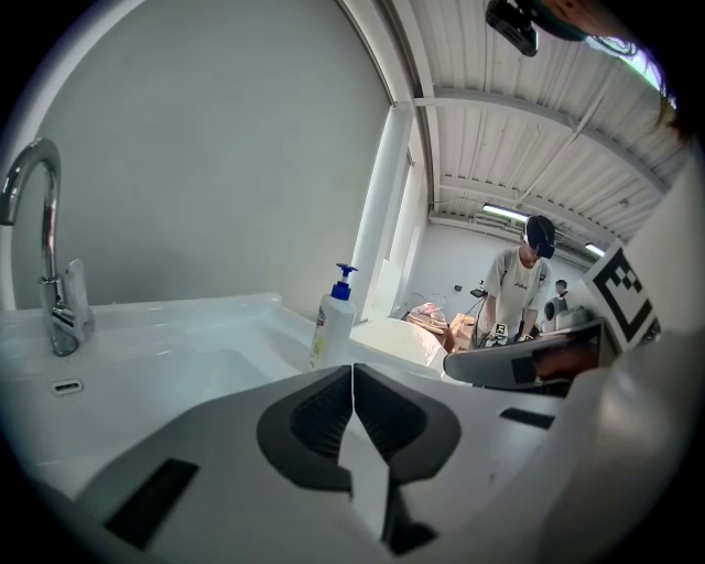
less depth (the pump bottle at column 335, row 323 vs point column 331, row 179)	The pump bottle at column 335, row 323.
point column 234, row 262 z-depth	48.0 cm.
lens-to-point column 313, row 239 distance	80.5 cm.
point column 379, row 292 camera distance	215.0 cm.
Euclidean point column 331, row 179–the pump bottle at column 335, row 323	81.5 cm.
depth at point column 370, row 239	120.7 cm.
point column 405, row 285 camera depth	273.9 cm.
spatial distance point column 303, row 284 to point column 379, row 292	145.6 cm.
